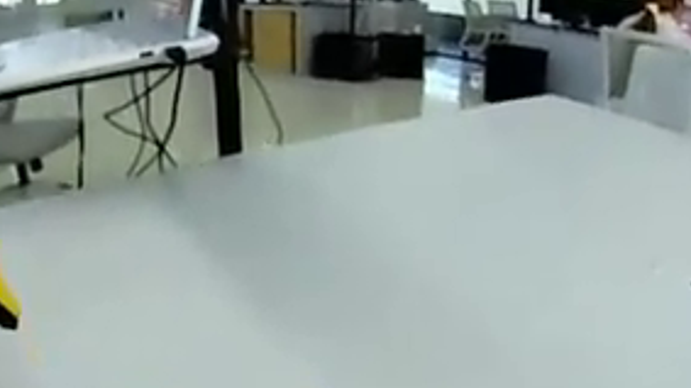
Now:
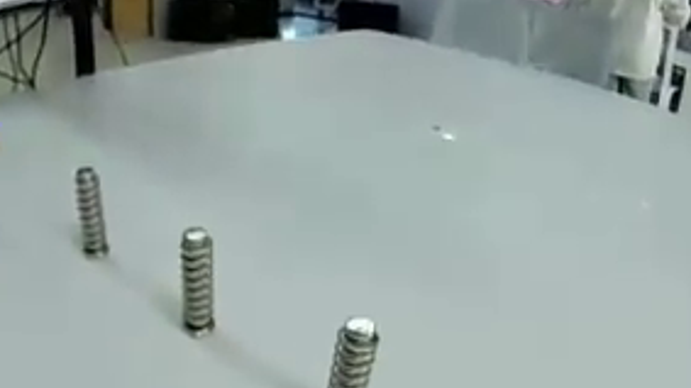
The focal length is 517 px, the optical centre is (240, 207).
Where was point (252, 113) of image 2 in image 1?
[466, 250]
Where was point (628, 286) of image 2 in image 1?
out of view
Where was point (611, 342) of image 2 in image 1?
out of view
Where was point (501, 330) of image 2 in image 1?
out of view
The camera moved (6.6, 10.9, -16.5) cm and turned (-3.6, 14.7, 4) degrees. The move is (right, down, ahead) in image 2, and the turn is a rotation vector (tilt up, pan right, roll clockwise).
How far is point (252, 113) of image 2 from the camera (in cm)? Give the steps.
In image 1: (466, 250)
Lens distortion: too large to triangulate
Depth by eye ≈ 59.5 cm
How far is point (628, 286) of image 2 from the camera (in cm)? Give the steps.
In image 1: out of view, so can't triangulate
Depth by eye ≈ 28.2 cm
